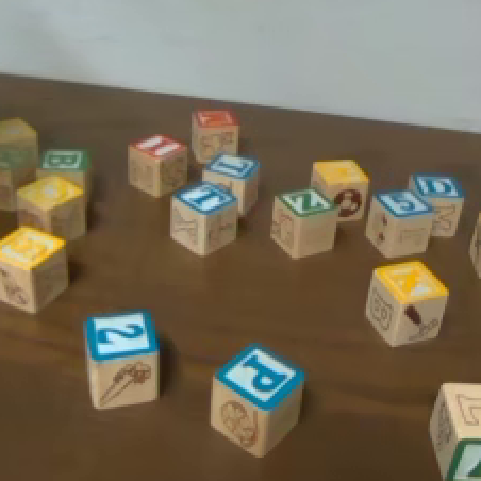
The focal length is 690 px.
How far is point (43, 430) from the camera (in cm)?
30.1
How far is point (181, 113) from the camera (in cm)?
59.5
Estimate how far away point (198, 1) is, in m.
0.588
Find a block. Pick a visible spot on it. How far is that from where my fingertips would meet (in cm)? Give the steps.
Where the fingertips would meet: at (249, 461), depth: about 9.5 cm
Block: at (260, 382), depth: about 29.3 cm
Ahead = object depth - fingertip depth = 29.3 - 9.5 = 19.8 cm
Right of the fingertips: about 0.4 cm
Down from the fingertips: about 3.9 cm
Straight-line distance = sqrt(ahead^2 + right^2 + down^2) = sqrt(19.8^2 + 0.4^2 + 3.9^2) = 20.2 cm
